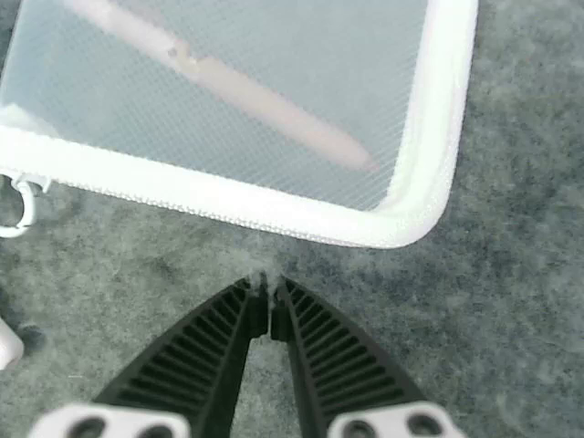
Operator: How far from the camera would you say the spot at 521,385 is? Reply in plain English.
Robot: 134 mm.
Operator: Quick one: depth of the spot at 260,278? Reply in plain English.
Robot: About 137 mm.
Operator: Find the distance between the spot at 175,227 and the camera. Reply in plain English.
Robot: That's 141 mm.
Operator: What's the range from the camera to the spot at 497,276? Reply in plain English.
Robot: It's about 138 mm away.
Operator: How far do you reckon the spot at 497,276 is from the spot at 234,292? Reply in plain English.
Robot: About 87 mm, straight-line.
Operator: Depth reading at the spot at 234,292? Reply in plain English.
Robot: The spot at 234,292 sits about 121 mm away.
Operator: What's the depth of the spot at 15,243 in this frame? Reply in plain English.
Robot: Close to 141 mm.
